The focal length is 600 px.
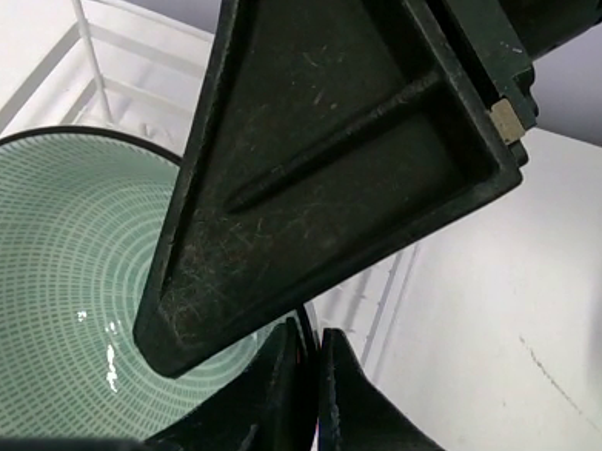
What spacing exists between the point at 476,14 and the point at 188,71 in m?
0.448

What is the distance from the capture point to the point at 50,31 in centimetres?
55.3

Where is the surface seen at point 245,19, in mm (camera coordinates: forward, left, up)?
(124, 11, 41)

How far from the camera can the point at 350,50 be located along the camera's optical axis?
0.124 meters

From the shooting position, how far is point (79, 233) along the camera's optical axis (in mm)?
184

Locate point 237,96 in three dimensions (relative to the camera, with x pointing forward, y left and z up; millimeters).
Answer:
(126, 13, 26)

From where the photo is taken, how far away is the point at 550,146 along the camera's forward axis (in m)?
0.546

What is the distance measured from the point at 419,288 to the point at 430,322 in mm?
28

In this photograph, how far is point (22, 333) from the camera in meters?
0.185

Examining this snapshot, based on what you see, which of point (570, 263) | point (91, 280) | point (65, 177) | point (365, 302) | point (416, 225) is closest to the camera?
point (416, 225)

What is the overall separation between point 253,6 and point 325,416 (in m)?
0.082

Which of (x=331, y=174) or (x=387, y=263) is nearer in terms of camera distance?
(x=331, y=174)

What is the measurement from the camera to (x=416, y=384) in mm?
423

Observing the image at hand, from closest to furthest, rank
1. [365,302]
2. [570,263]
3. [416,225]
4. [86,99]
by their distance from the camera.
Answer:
[416,225] → [365,302] → [570,263] → [86,99]

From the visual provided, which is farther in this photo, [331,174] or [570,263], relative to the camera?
[570,263]

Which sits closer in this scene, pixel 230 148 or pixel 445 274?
pixel 230 148

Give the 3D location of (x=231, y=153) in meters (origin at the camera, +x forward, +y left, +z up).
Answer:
(0.128, 0.014, 0.015)

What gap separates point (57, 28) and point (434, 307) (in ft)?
1.334

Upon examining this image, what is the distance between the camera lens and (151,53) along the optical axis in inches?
21.17

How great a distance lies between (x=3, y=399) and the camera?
0.179 metres

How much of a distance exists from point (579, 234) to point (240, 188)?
0.449 meters

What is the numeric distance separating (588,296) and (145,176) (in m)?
0.421

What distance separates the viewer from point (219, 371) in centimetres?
18.7
